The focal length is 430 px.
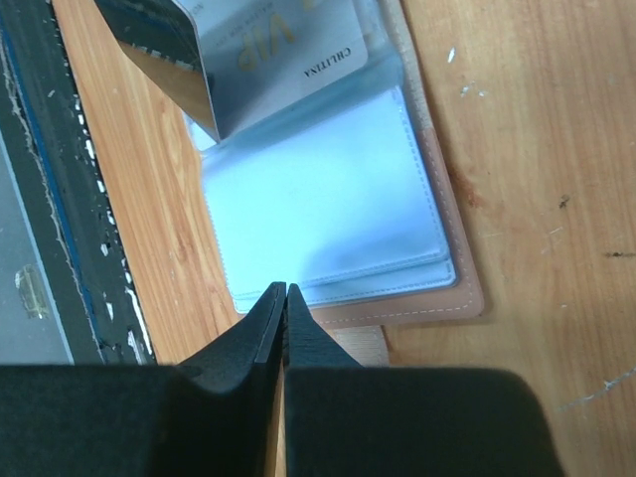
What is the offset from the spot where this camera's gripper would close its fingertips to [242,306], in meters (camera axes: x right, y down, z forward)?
(-0.021, 0.011, 0.036)

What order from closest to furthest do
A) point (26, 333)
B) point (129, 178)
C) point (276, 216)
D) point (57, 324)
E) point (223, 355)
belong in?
point (223, 355), point (276, 216), point (129, 178), point (57, 324), point (26, 333)

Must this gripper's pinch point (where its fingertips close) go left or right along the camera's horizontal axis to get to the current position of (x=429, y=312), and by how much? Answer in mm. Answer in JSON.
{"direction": "right", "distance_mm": 49}

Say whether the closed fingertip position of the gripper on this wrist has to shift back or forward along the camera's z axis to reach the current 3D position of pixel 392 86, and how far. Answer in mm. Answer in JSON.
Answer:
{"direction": "back", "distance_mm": 24}

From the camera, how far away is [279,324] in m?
0.104

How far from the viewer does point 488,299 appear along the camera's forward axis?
0.441ft

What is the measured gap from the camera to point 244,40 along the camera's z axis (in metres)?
0.151

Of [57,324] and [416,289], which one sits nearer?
[416,289]

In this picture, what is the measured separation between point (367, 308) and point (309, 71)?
0.274ft

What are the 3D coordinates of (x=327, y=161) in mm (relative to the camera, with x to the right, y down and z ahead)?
(3, -26, 144)

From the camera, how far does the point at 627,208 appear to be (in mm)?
109

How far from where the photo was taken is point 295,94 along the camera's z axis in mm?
144

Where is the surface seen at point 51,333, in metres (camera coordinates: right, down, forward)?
(-0.226, 0.080, 0.351)

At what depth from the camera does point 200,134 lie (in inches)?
6.88

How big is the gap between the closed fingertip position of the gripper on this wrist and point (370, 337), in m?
0.039

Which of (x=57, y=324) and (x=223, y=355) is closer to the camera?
(x=223, y=355)

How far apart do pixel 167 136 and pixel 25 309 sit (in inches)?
10.99

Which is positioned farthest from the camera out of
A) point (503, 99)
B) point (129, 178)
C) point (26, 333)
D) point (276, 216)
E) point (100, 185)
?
point (26, 333)

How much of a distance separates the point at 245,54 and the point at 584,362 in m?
0.146

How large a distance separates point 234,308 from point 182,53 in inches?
4.69

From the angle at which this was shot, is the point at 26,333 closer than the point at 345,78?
No

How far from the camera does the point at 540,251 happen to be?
12.3cm

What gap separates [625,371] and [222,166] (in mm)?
149

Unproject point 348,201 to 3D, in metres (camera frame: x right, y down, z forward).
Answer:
(0.010, -0.012, 0.143)

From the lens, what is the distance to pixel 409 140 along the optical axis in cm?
12.5

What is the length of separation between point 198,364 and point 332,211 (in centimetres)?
8.1

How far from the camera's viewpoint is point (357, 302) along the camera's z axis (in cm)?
15.3
